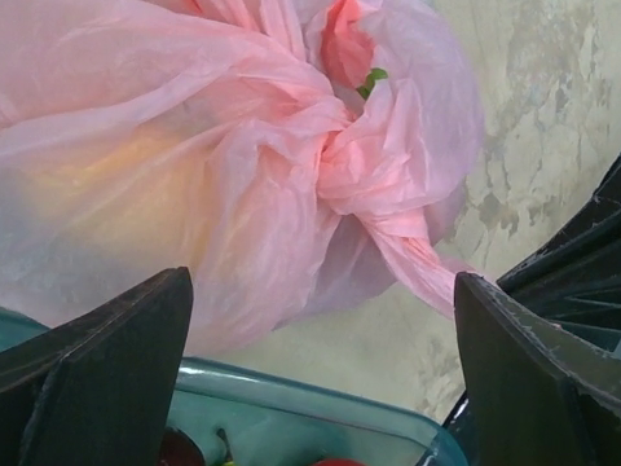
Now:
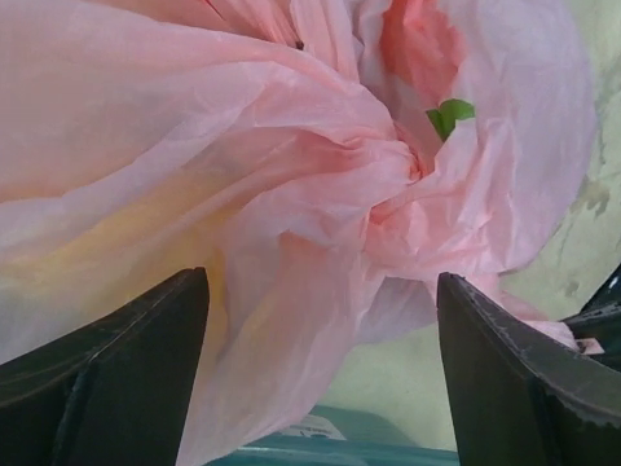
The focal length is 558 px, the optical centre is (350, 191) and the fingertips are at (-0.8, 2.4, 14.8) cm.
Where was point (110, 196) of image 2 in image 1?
[136, 109]
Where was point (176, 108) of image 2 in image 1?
[184, 58]
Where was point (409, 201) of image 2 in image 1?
[348, 141]
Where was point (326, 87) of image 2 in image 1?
[285, 59]
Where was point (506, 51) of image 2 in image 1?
[410, 53]
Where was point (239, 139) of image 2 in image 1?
[223, 94]
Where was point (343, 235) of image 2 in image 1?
[303, 157]
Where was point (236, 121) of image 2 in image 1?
[225, 72]
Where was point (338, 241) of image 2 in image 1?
[299, 161]
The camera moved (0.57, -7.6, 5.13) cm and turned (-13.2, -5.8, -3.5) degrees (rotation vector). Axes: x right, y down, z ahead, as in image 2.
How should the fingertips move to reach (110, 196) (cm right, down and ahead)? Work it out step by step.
Same point in image 1: (136, 109)
Lens distortion: small
Without the rotation = (136, 109) rotated by (13.2, 5.8, 3.5) degrees = (197, -36)
Parallax in y = -36 - 196 = -232 px
Pixels from centre = -36 - 191 = -227 px
Depth = (focal length * move down - pixels from centre * move ahead) / parallax = (558 * (-7.6) - (-227) * 5.13) / (-232) = (-4240.8 - (-1164.51)) / (-232) = -3076.29 / (-232) = 13.3 cm
Right of the camera = (x - centre x) * depth / focal length = (110 - 350) * 13.3 / 558 = -5.7 cm
Down from the camera = (y - centre y) * depth / focal length = (196 - 191) * 13.3 / 558 = 0.1 cm
From the fingertips = (right, down, depth) - fingertips = (-5.7, 0.1, 13.3) - (-0.8, 2.4, 14.8) = (-4.9, -2.3, -1.5) cm
If I closed now, would that point be between the fingertips? no
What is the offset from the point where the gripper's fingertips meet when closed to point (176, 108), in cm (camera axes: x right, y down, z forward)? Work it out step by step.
Same point in image 1: (184, 58)
Lens distortion: small
Without the rotation = (184, 58) rotated by (13.2, 5.8, 3.5) degrees = (245, -92)
Parallax in y = -92 - 108 = -200 px
Pixels from centre = -92 - 191 = -283 px
Depth = (focal length * move down - pixels from centre * move ahead) / parallax = (558 * (-7.6) - (-283) * 5.13) / (-200) = (-4240.8 - (-1451.79)) / (-200) = -2789.01 / (-200) = 13.9 cm
Right of the camera = (x - centre x) * depth / focal length = (176 - 350) * 13.9 / 558 = -4.3 cm
Down from the camera = (y - centre y) * depth / focal length = (108 - 191) * 13.9 / 558 = -2.1 cm
From the fingertips = (right, down, depth) - fingertips = (-4.3, -2.1, 13.9) - (-0.8, 2.4, 14.8) = (-3.5, -4.5, -0.9) cm
If I closed now, would that point be between the fingertips? no
